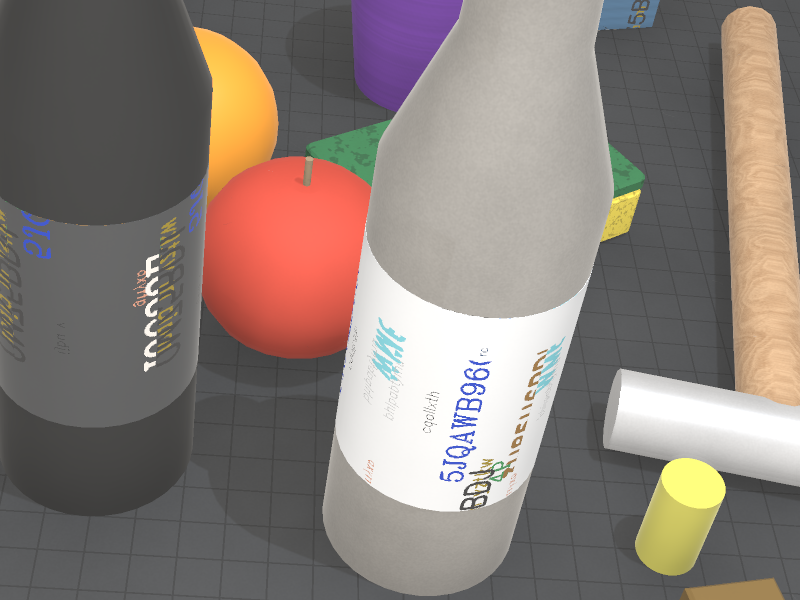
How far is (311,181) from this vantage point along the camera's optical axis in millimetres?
471

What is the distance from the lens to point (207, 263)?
47.1 centimetres

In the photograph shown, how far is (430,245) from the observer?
0.349 m

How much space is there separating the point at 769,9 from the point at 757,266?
9.22 inches

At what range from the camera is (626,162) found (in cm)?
56.1

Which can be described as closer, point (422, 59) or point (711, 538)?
point (711, 538)

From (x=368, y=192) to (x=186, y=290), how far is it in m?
0.099

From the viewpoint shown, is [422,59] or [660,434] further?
[422,59]

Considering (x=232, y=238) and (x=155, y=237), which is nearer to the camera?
(x=155, y=237)

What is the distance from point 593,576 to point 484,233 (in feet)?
0.501

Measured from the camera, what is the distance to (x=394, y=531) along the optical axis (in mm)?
418

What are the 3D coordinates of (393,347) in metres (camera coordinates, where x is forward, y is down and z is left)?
(0.376, 0.012, 0.002)

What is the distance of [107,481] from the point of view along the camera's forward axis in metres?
0.431

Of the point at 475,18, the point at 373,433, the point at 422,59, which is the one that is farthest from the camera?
the point at 422,59

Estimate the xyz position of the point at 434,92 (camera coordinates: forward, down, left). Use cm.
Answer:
(34.0, -4.8, -0.8)

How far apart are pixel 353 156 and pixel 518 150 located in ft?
0.699

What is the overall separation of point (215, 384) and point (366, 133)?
0.401ft

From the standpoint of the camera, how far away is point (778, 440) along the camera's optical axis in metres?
0.471

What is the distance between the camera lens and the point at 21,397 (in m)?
0.413

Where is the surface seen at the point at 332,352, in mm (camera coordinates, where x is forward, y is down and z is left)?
(485, 17, 22)

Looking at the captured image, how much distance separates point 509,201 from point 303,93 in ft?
0.959

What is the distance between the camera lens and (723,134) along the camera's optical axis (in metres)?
0.635

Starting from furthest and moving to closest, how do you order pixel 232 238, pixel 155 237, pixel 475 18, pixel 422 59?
1. pixel 422 59
2. pixel 232 238
3. pixel 155 237
4. pixel 475 18
